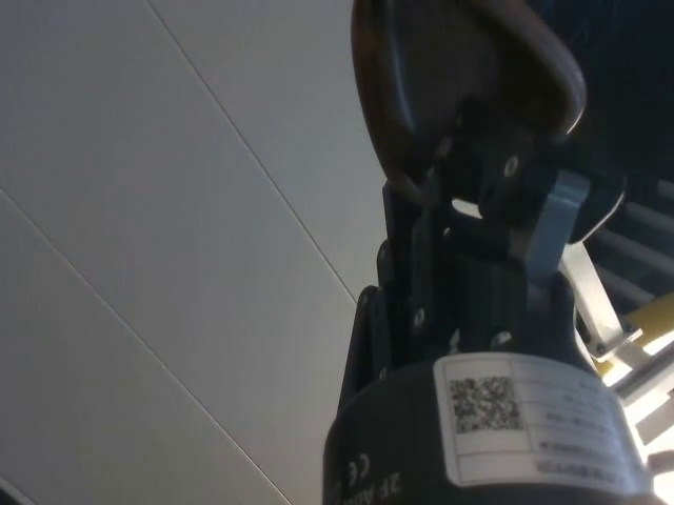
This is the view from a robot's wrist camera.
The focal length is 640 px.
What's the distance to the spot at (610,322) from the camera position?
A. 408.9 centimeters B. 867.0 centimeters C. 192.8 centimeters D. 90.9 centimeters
C.
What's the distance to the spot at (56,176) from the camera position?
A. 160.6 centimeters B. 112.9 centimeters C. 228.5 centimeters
B.
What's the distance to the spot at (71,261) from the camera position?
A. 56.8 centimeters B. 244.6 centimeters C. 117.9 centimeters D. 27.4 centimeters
C.
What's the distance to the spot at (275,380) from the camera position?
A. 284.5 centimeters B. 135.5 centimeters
B.
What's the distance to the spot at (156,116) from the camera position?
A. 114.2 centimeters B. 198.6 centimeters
A.
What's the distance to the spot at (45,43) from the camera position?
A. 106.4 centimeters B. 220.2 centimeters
A.
